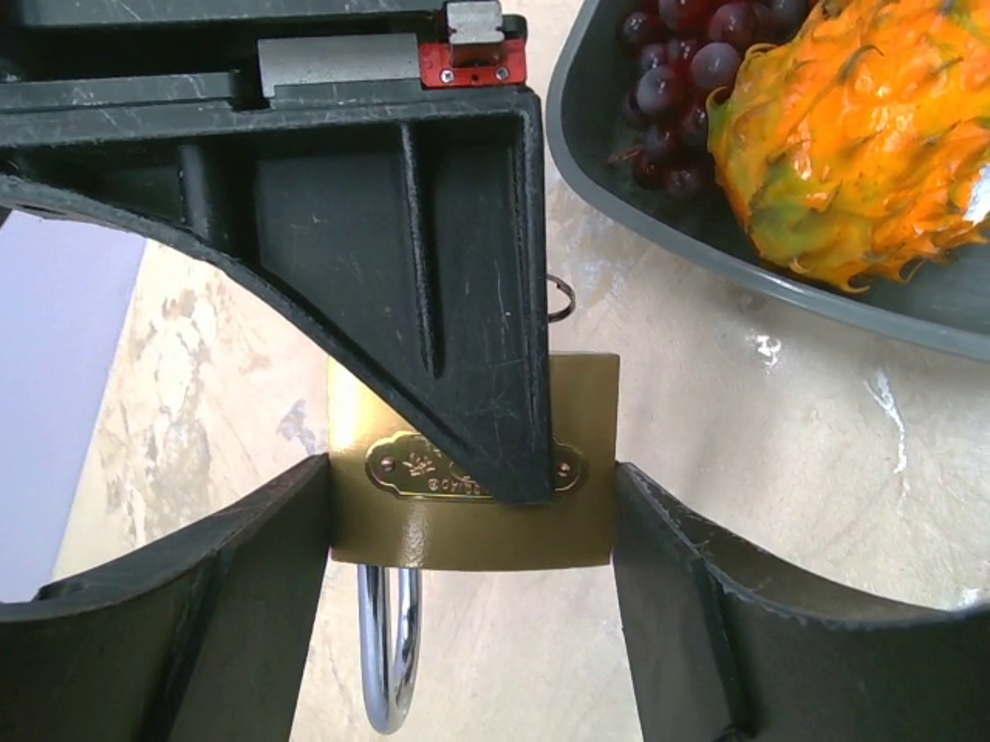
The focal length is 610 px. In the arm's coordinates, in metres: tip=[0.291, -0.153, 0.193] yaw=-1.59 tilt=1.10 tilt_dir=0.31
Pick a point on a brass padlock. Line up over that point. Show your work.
Brass padlock: pixel (449, 541)
Spot straight below the gripper: (471, 475)
Error right in the picture: about 0.001 m
Error up in the picture: about -0.015 m
Picture right, in the arm's axes = (cos(yaw), sin(yaw)) = (cos(-1.59), sin(-1.59)) = (-0.019, -1.000)
Picture up, in the arm's axes = (-sin(yaw), cos(yaw)) = (1.000, -0.019)
Move = error right * picture right + error up * picture up = 0.001 * (-0.019, -1.000) + (-0.015) * (1.000, -0.019) = (-0.015, -0.001) m
New position = tip + move = (0.291, -0.153) + (-0.015, -0.001) = (0.276, -0.154) m
Distance to move = sqrt((-0.015)^2 + (-0.001)^2) = 0.015 m
Lined up already (within 0.02 m)? 0.015 < 0.02, so yes
